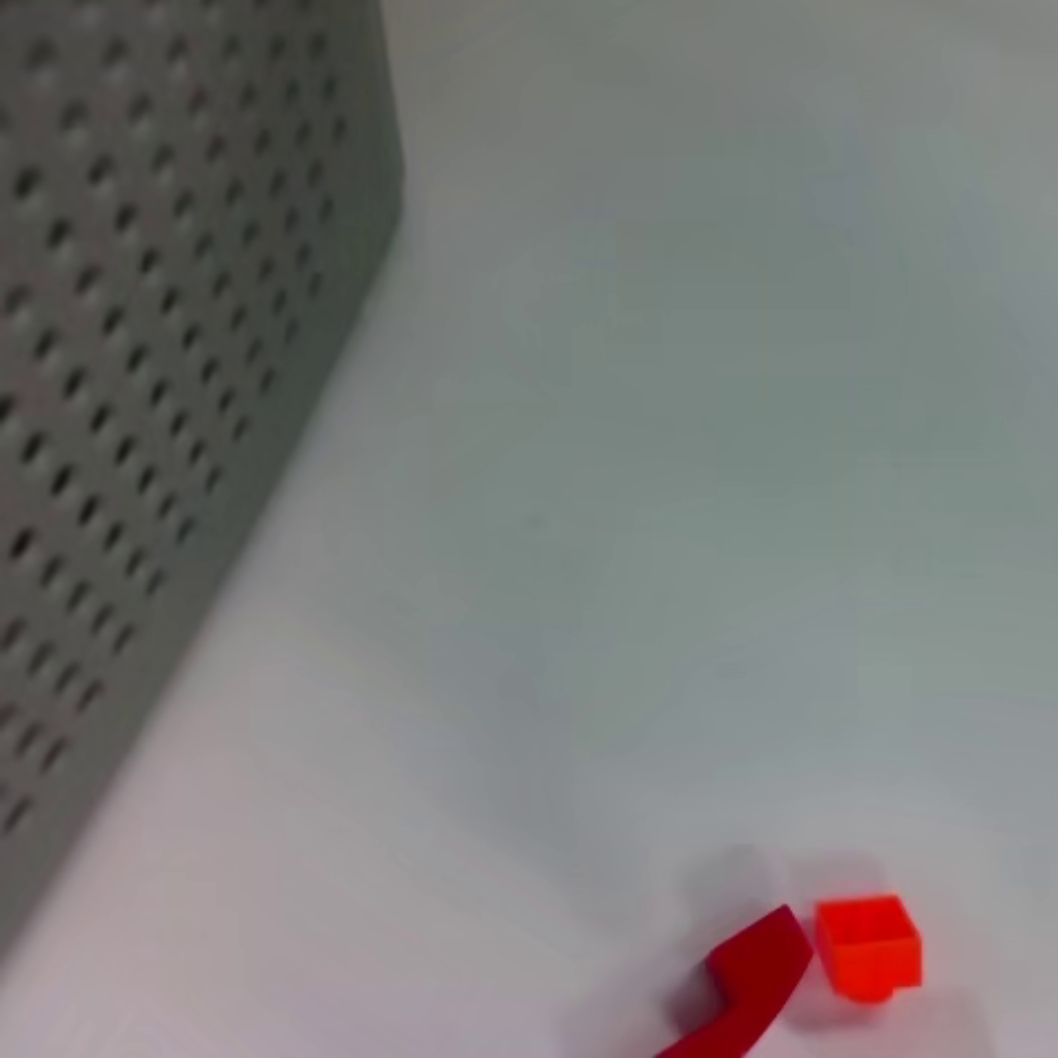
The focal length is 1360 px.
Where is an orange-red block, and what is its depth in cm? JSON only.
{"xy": [871, 945], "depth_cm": 23.1}
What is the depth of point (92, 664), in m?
0.21
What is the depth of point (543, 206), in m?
0.30
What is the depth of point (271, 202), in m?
0.22
